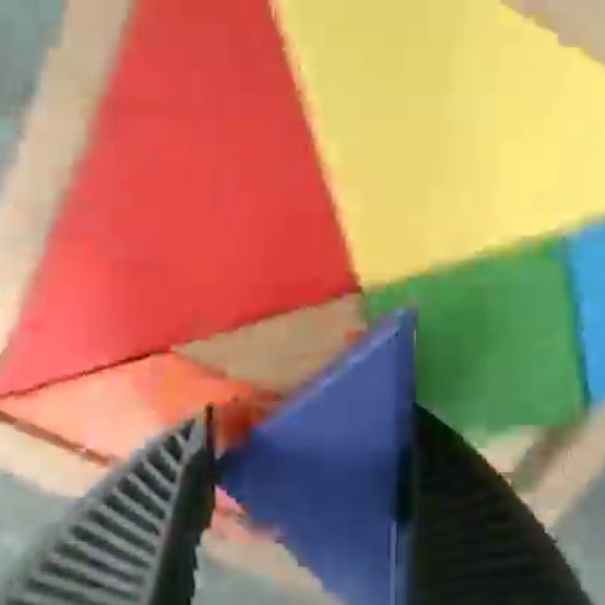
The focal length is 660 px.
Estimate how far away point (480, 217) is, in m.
0.121
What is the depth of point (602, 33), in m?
0.108
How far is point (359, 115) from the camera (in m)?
0.115
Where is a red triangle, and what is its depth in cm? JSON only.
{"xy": [198, 229], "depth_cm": 12.2}
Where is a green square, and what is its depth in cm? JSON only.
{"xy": [496, 340], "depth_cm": 13.0}
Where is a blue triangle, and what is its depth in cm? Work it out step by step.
Location: (316, 472)
Opposite edges: (221, 470), (398, 475)
Apparent span = √((398 - 221)² + (475 - 470)²) = 177 px
Real span ≈ 3.2 cm
Distance = focal length · real span / apparent span = 660 · 3.2 / 177 = 11.9 cm
